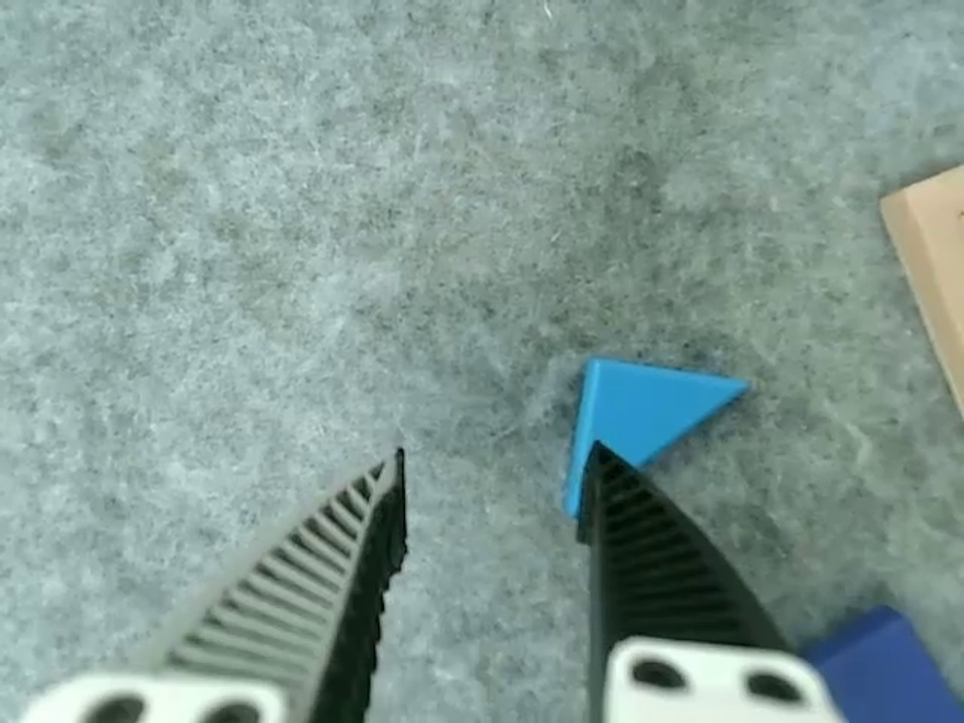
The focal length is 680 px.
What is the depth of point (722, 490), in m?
0.151
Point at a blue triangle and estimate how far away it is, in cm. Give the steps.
Pixel: (637, 407)
Opposite edges: (591, 359), (659, 451)
Size in pixels = sqrt((659 - 591)^2 + (451 - 359)^2) = 114 px
Real size: about 2.4 cm
Distance from the camera = focal length * real size / size in pixels = 680 * 2.4 / 114 = 14.3 cm
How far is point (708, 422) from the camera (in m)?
0.152
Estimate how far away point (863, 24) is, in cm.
15.3
